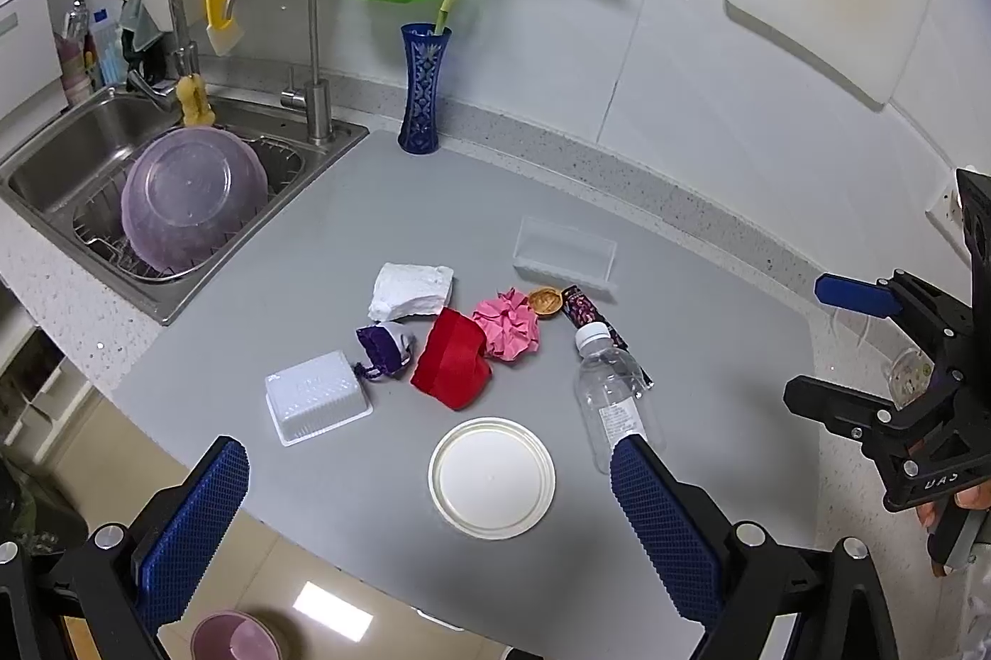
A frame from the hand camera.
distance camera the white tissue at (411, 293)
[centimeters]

About 38.0 centimeters.

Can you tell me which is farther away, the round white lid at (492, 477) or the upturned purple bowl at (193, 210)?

The upturned purple bowl sits farther back.

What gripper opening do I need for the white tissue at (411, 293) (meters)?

Looks like 0.070 meters.

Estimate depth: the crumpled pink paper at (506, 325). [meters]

Depth: 0.363 meters.

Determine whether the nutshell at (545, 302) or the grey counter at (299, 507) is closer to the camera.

The nearer one is the grey counter.

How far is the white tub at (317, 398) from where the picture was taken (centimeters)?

31.0 centimeters or so.

